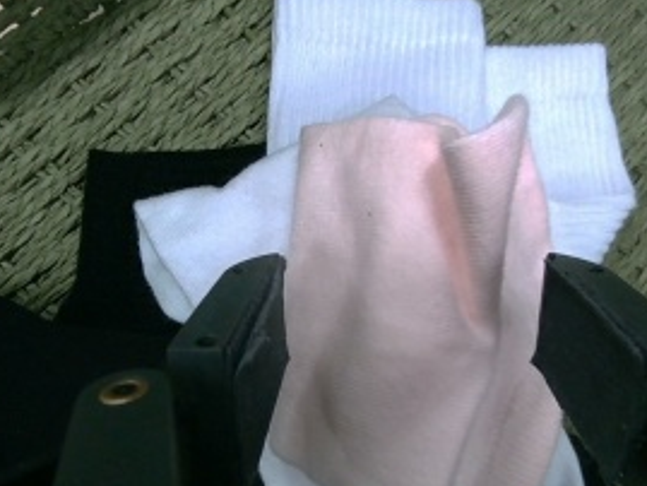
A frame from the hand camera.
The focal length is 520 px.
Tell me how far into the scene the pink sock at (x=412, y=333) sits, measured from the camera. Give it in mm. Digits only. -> 100
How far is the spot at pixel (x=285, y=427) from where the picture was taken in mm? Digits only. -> 98
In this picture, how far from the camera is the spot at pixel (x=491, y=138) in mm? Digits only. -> 98
